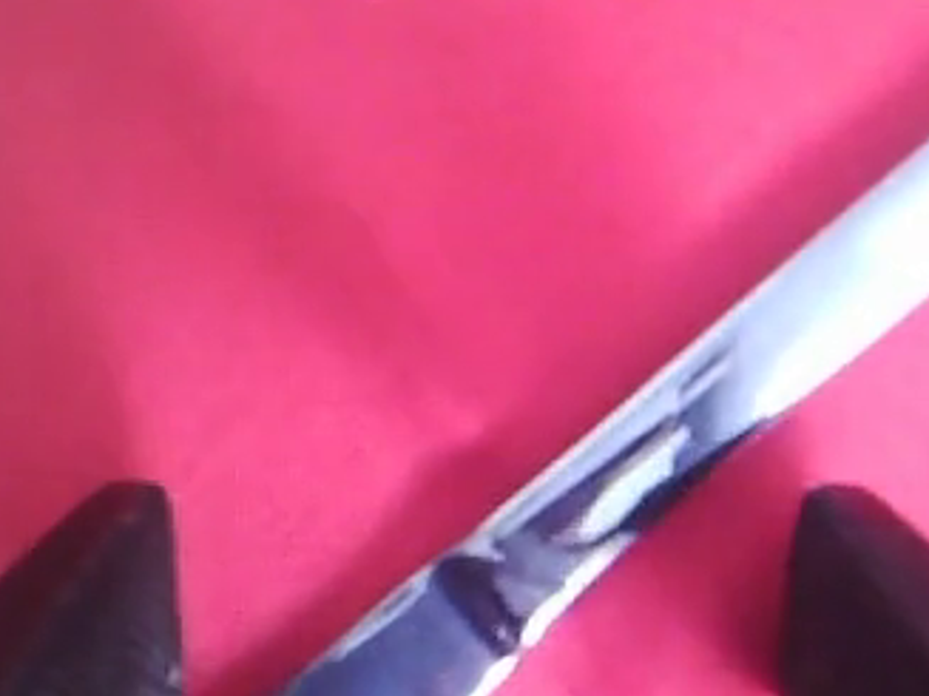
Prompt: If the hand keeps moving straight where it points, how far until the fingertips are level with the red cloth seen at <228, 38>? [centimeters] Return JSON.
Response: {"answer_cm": 2.3}

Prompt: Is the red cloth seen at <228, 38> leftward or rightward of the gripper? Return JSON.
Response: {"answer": "left"}

